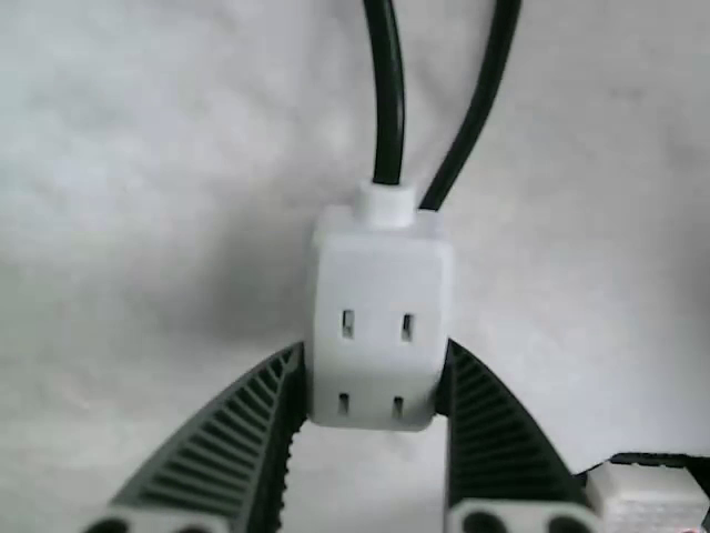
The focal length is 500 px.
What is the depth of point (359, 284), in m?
0.100
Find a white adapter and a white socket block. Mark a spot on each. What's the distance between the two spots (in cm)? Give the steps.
White adapter: at (381, 263), depth ≈ 9.9 cm
White socket block: at (637, 499), depth ≈ 19.6 cm
Gap in the image plane ≈ 14.1 cm
Depth gap = 19.6 - 9.9 = 9.7 cm
Distance = sqrt(gap in the image plane^2 + depth gap^2) = sqrt(14.1^2 + 9.7^2) = 17.1 cm
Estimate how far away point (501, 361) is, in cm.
16.3
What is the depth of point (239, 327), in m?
0.130
